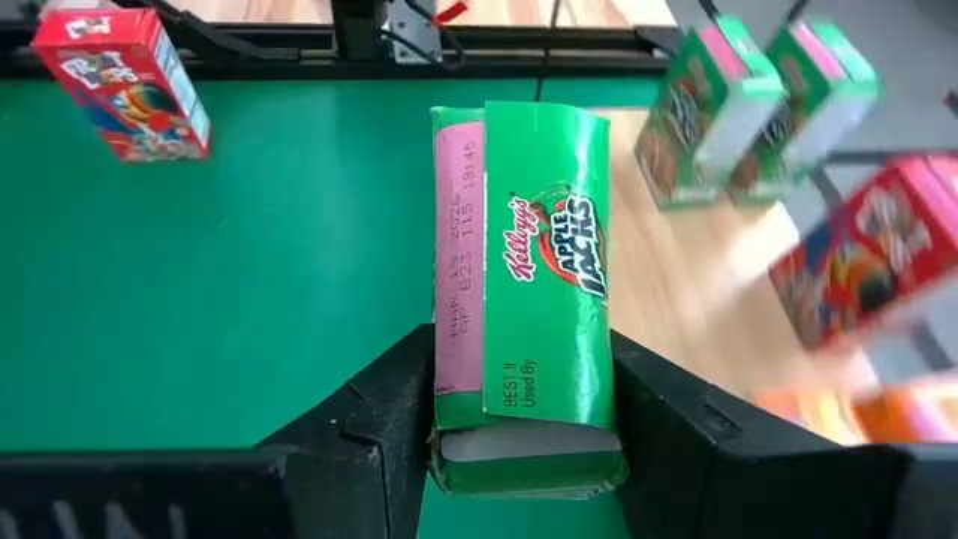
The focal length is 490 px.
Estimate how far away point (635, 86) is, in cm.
53.9
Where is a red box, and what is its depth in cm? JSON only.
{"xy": [105, 50], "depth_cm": 34.6}
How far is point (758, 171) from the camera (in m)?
0.379
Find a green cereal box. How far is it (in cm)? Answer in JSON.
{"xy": [723, 90], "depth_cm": 30.6}
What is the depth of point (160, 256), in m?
0.390
